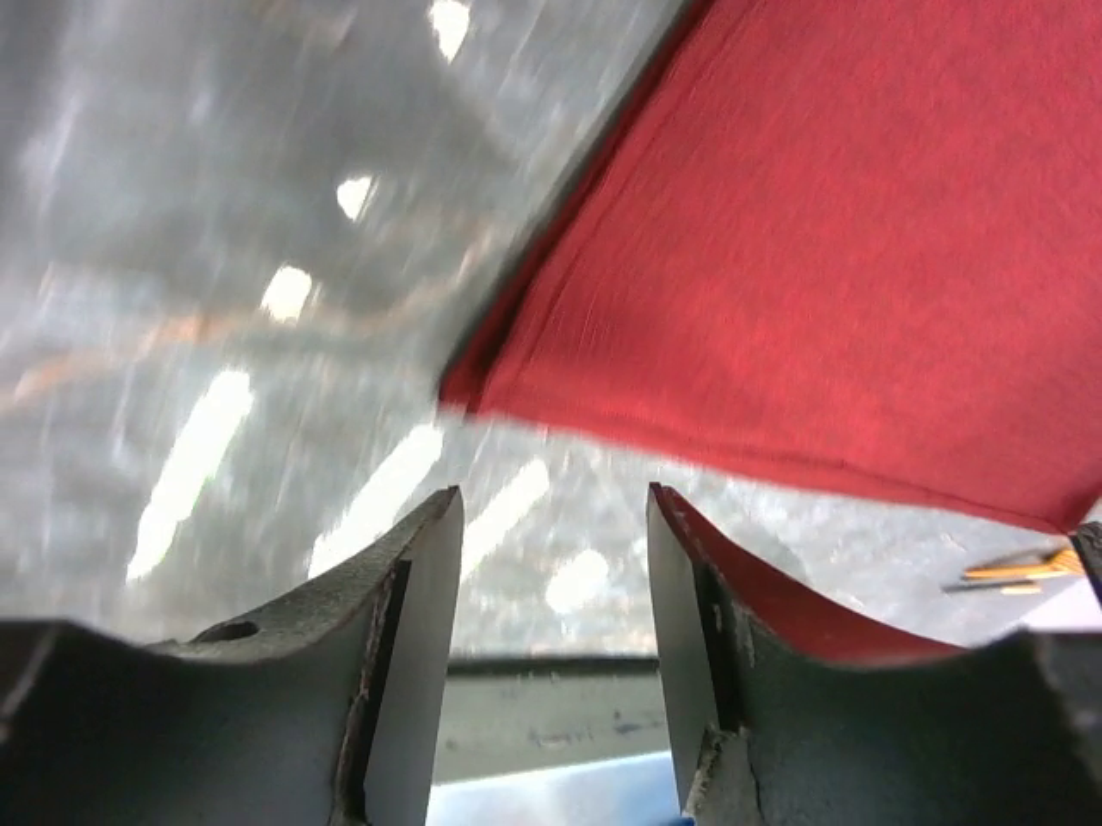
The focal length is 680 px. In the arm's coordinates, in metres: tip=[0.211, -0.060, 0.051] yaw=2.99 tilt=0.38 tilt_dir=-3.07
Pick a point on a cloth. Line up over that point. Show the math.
Cloth: at (817, 274)
Spot straight below the gripper: (494, 376)
Gap right in the picture ≈ 0.101 m
Gap up in the picture ≈ 0.006 m
Picture right, in the arm's axes = (cos(yaw), sin(yaw)) = (cos(2.99), sin(2.99)) = (-0.989, 0.151)
Picture up, in the arm's axes = (-sin(yaw), cos(yaw)) = (-0.151, -0.989)
Move = gap right × picture right + gap up × picture up = 0.101 × (-0.989, 0.151) + 0.006 × (-0.151, -0.989) = (-0.101, 0.009) m
New position = tip + move = (0.211, -0.060) + (-0.101, 0.009) = (0.110, -0.051) m
Distance to move = √((-0.101)² + 0.009²) = 0.101 m
Lined up already (within 0.02 m)? 0.101 ≥ 0.02, so no
